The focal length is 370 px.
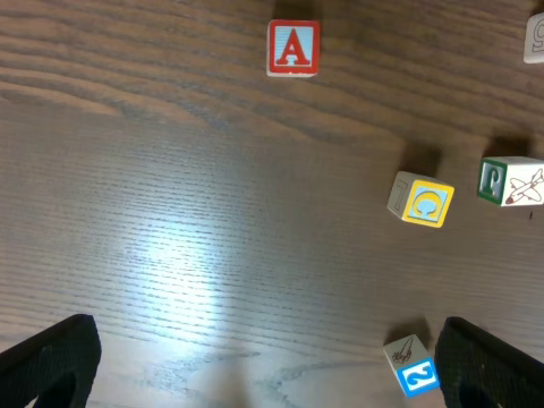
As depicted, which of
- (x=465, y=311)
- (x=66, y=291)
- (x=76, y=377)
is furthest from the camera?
(x=465, y=311)

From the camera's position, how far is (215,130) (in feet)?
0.845

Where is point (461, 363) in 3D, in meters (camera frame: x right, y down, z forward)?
(0.043, 0.036, 0.083)

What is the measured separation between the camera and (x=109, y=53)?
0.240 m

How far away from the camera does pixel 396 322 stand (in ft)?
1.016

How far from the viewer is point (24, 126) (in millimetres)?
249

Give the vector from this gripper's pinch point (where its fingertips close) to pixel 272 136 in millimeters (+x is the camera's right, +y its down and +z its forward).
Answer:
(3, -81, 166)

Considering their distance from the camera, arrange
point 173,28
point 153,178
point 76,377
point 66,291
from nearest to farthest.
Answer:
point 76,377, point 173,28, point 153,178, point 66,291

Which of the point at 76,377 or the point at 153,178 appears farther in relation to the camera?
the point at 153,178

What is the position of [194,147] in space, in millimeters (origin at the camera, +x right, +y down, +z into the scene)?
(-55, -40, 260)

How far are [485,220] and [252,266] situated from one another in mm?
186

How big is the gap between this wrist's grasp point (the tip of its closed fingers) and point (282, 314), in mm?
214

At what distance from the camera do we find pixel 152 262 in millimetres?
282

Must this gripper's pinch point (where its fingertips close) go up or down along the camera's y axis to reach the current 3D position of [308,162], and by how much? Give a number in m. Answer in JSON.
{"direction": "up", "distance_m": 0.064}

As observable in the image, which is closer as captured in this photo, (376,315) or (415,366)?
(415,366)

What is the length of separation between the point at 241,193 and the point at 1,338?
0.760 feet

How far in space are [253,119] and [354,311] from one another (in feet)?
0.571

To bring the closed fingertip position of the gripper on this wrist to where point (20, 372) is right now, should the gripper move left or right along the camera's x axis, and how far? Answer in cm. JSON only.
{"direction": "left", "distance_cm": 4.4}

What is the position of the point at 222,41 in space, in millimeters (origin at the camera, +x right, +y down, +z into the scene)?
(-33, -108, 242)

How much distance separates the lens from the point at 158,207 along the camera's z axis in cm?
27.0

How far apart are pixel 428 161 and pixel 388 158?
0.102 ft

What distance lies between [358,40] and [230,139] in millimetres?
109

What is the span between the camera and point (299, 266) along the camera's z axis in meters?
0.290

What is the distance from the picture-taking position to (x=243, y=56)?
0.245 m

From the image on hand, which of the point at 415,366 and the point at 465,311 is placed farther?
the point at 465,311

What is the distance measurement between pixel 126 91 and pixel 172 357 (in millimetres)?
215

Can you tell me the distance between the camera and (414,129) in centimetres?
26.6
